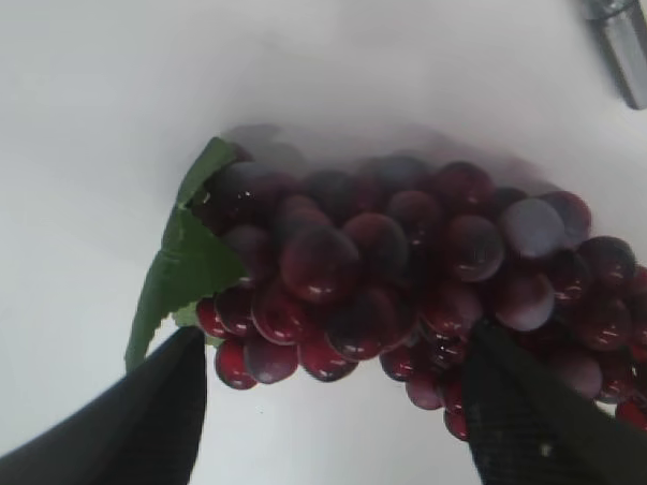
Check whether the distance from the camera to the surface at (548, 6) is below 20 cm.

Yes.

